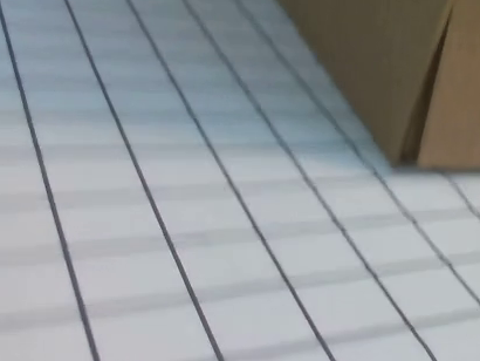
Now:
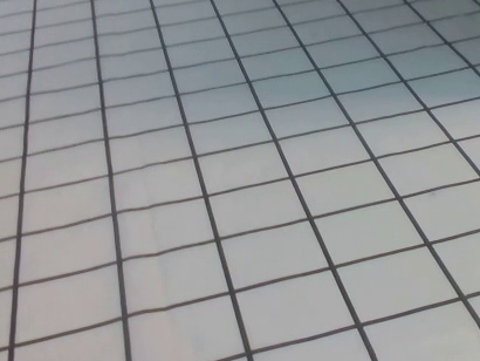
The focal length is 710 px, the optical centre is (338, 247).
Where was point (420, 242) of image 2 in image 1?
[183, 287]
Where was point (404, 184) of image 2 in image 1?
[175, 223]
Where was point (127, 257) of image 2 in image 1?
out of view
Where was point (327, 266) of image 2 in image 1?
[73, 302]
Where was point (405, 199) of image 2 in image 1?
[174, 240]
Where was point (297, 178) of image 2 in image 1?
[56, 198]
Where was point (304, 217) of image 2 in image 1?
[56, 243]
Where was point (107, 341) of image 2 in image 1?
out of view
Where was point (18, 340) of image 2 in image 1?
out of view
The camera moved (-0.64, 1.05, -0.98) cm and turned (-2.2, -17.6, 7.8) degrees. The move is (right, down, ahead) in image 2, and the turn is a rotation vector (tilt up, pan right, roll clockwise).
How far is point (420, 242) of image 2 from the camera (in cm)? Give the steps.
Same point in image 1: (183, 287)
Lens distortion: small
Without the rotation = (183, 287) rotated by (2.2, 17.6, -7.8) degrees = (408, 265)
Disparity in y = 265 - 242 = 23 px
Pixels from centre = 265 - 247 = 18 px
Depth = (focal length * move down - pixels from centre * move ahead) / disparity = (710 * 1.05 - 18 * (-0.98)) / 23 = (745.5 - (-17.64)) / 23 = 763.14 / 23 = 33.2 cm
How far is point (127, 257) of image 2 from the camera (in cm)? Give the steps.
Same point in image 1: out of view, so can't triangulate
Depth by eye ~ 34.3 cm
